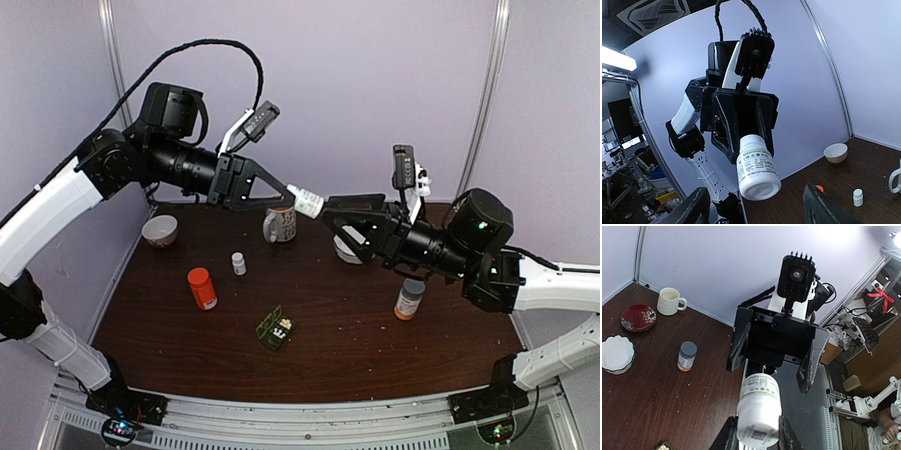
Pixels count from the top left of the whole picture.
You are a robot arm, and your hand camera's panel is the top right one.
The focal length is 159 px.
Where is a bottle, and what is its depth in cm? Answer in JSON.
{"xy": [758, 169], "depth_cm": 10.2}
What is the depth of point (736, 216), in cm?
51.5
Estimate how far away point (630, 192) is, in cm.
267.4
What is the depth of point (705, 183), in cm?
48.3
